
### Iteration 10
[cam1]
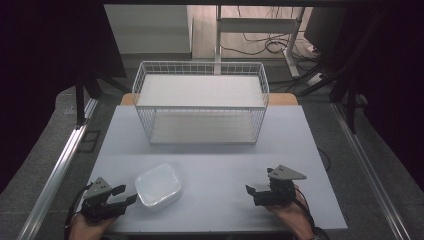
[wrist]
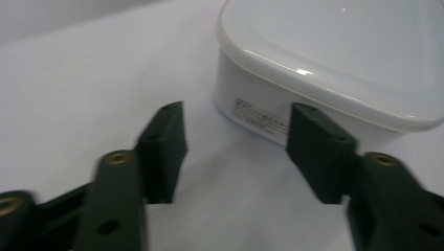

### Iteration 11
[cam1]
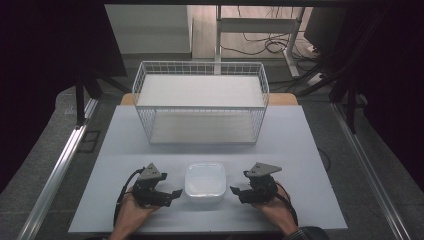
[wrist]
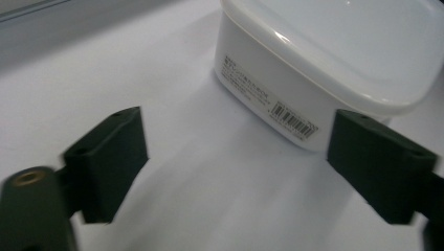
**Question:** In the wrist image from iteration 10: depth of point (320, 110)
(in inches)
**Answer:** Around 3.7 inches.

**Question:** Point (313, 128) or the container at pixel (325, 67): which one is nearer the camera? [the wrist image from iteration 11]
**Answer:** Should be the container at pixel (325, 67).

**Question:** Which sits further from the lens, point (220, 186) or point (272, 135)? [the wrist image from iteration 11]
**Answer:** Point (272, 135).

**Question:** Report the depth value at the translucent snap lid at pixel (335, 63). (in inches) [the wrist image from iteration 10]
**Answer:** Depth: 4.4 inches.

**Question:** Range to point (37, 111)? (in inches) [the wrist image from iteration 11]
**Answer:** It's 5.1 inches away.

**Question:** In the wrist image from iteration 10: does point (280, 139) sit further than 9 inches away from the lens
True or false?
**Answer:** false

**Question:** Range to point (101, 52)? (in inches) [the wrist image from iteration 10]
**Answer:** Roughly 6.5 inches from the viewpoint.

